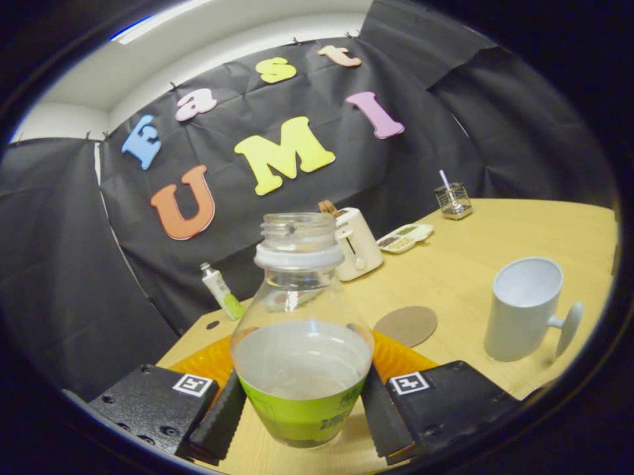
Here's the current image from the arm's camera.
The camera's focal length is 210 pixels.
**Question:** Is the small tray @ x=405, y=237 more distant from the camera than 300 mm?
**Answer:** Yes.

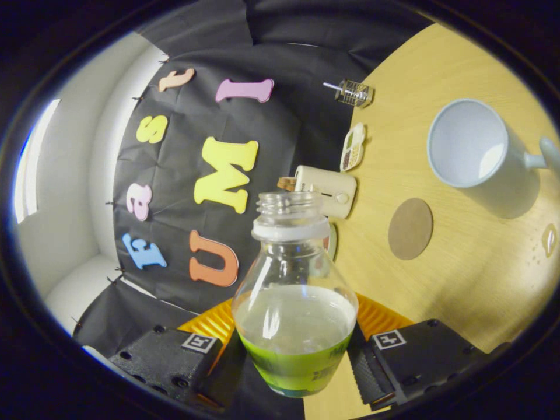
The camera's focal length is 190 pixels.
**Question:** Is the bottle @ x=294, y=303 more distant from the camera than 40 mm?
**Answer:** Yes.

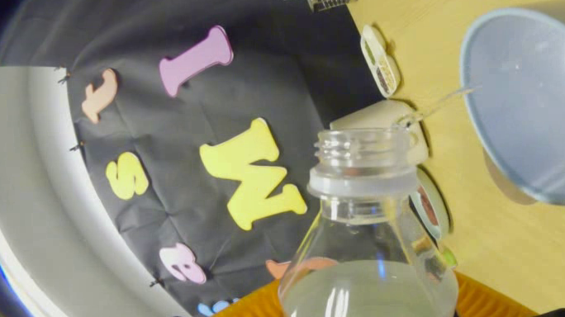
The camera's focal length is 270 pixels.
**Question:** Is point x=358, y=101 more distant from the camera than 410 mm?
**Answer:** Yes.

